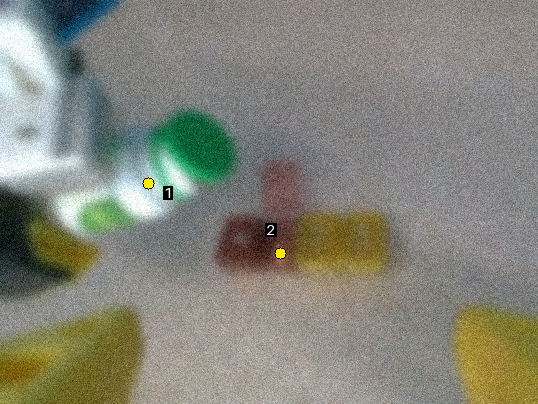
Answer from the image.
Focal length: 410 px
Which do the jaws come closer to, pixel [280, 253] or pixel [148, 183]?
pixel [148, 183]
